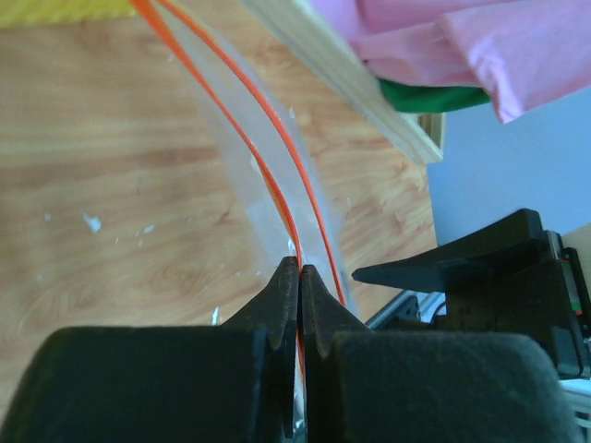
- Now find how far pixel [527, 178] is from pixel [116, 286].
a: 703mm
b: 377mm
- a
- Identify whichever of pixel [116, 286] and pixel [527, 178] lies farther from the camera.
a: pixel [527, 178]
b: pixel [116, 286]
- a
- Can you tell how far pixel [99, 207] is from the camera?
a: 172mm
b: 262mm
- b
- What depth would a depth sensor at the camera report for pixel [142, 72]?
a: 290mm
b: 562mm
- a
